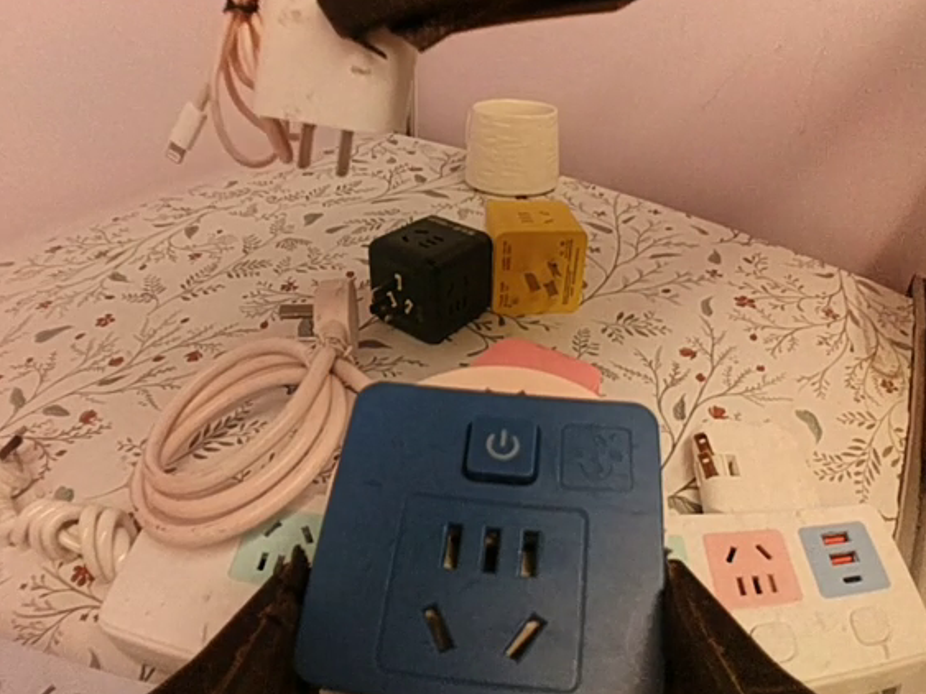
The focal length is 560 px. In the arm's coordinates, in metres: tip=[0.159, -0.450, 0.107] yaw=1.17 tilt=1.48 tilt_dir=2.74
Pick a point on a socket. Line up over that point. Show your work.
Socket: at (484, 555)
Where the gripper would land: (480, 593)
Error right in the image ≈ -0.001 m
Error up in the image ≈ -0.001 m
Image right, in the arm's axes = (cos(yaw), sin(yaw)) = (cos(1.17), sin(1.17)) = (0.390, 0.921)
Image up, in the arm's axes = (-sin(yaw), cos(yaw)) = (-0.921, 0.390)
Move = error right × image right + error up × image up = -0.001 × (0.390, 0.921) + (-0.001) × (-0.921, 0.390) = (0.001, -0.001) m
New position = tip + move = (0.159, -0.450) + (0.001, -0.001) = (0.160, -0.451) m
Length of the move = √(0.001² + (-0.001)²) = 0.001 m
Lined up already (within 0.02 m)? 0.001 < 0.02, so yes
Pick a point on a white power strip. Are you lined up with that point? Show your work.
White power strip: at (796, 582)
Where the gripper would land: (480, 593)
Error right in the image ≈ 0.117 m
Error up in the image ≈ 0.037 m
Image right, in the arm's axes = (cos(yaw), sin(yaw)) = (cos(1.17), sin(1.17)) = (0.390, 0.921)
Image up, in the arm's axes = (-sin(yaw), cos(yaw)) = (-0.921, 0.390)
Move = error right × image right + error up × image up = 0.117 × (0.390, 0.921) + 0.037 × (-0.921, 0.390) = (0.012, 0.122) m
New position = tip + move = (0.159, -0.450) + (0.012, 0.122) = (0.171, -0.328) m
Length of the move = √(0.012² + 0.122²) = 0.123 m
Lined up (within 0.02 m)? 0.123 ≥ 0.02, so no
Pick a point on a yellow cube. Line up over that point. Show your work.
Yellow cube: at (533, 252)
Where the gripper would land: (480, 593)
Error right in the image ≈ 0.035 m
Error up in the image ≈ 0.263 m
Image right, in the arm's axes = (cos(yaw), sin(yaw)) = (cos(1.17), sin(1.17)) = (0.390, 0.921)
Image up, in the arm's axes = (-sin(yaw), cos(yaw)) = (-0.921, 0.390)
Move = error right × image right + error up × image up = 0.035 × (0.390, 0.921) + 0.263 × (-0.921, 0.390) = (-0.229, 0.135) m
New position = tip + move = (0.159, -0.450) + (-0.229, 0.135) = (-0.070, -0.315) m
Length of the move = √((-0.229)² + 0.135²) = 0.266 m
Lined up already (within 0.02 m)? 0.266 ≥ 0.02, so no
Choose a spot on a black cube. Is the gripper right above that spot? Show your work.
Black cube: at (430, 275)
Where the gripper would land: (480, 593)
Error right in the image ≈ -0.026 m
Error up in the image ≈ 0.225 m
Image right, in the arm's axes = (cos(yaw), sin(yaw)) = (cos(1.17), sin(1.17)) = (0.390, 0.921)
Image up, in the arm's axes = (-sin(yaw), cos(yaw)) = (-0.921, 0.390)
Move = error right × image right + error up × image up = -0.026 × (0.390, 0.921) + 0.225 × (-0.921, 0.390) = (-0.217, 0.064) m
New position = tip + move = (0.159, -0.450) + (-0.217, 0.064) = (-0.058, -0.386) m
Length of the move = √((-0.217)² + 0.064²) = 0.226 m
Lined up (within 0.02 m)? 0.226 ≥ 0.02, so no
